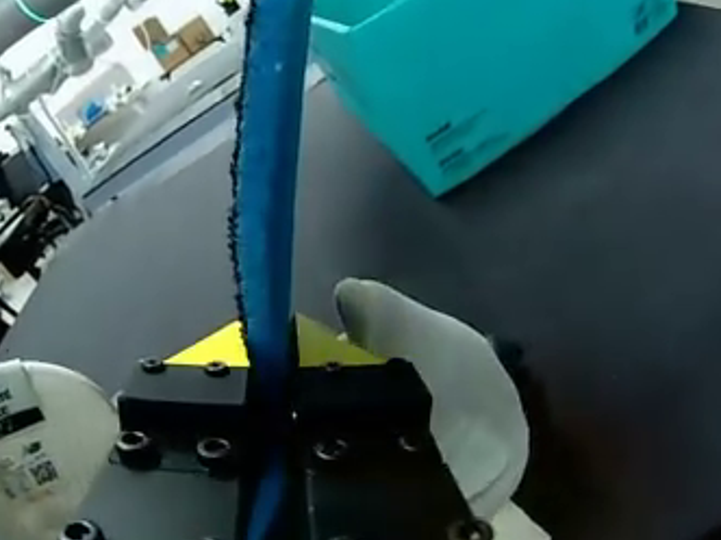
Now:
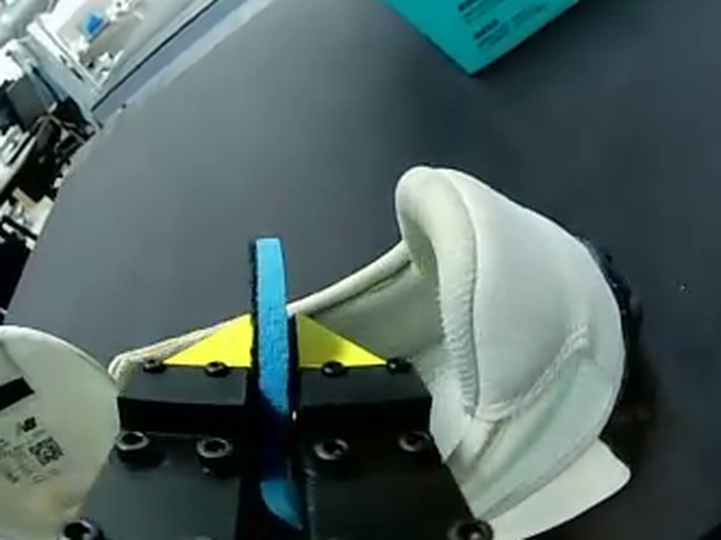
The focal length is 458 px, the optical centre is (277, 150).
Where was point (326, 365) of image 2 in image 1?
on the gripper
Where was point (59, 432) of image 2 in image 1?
[58, 456]
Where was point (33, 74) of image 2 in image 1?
[29, 152]
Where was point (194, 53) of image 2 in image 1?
[189, 156]
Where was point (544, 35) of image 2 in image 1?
[504, 162]
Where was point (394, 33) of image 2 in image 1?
[372, 154]
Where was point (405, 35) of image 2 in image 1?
[381, 157]
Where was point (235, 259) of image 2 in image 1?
hidden
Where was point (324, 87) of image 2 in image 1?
[306, 202]
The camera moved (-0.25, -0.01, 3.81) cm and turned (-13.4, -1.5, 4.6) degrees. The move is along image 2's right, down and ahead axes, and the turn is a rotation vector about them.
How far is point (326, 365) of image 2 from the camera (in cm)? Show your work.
Match in image 1: it moves with the camera, so can't triangulate
Depth ≈ 8.5 cm
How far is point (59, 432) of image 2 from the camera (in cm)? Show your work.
Match in image 1: (58, 456)
Lens distortion: too large to triangulate
Depth ≈ 10.5 cm
